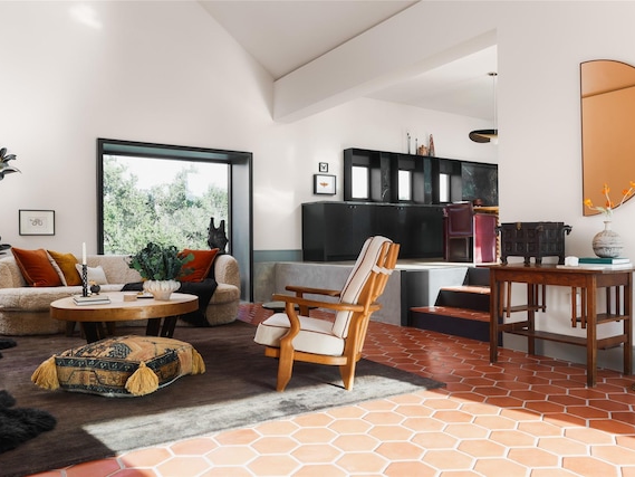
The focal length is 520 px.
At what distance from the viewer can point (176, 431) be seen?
2.75 meters

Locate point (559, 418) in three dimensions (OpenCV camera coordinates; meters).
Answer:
(1.39, 1.03, 2.99)

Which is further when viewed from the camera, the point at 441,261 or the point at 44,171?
the point at 441,261

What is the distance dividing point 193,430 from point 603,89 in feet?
12.6

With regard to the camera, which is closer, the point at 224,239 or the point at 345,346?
the point at 345,346

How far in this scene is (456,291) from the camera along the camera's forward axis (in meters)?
6.24

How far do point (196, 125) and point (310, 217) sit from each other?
7.88 ft

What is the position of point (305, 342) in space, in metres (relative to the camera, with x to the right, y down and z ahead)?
(-0.08, 0.69, 3.47)

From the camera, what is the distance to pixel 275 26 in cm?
748

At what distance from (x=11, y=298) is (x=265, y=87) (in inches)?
197

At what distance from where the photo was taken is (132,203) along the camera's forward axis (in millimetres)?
8083

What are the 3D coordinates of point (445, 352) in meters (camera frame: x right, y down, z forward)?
(1.16, 1.03, 4.74)

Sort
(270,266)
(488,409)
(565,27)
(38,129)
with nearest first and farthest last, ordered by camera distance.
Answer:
(488,409) < (565,27) < (38,129) < (270,266)

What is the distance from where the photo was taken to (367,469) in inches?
91.9

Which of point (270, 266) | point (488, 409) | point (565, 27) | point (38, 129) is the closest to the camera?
point (488, 409)

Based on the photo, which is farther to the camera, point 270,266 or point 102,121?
point 270,266

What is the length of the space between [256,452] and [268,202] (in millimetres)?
6376

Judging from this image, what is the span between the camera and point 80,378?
3.33m

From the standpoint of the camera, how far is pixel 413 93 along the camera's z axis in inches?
375

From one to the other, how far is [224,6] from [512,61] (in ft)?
15.4

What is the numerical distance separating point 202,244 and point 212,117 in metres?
2.11

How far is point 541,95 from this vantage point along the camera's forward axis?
177 inches

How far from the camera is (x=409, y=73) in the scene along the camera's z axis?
20.1ft
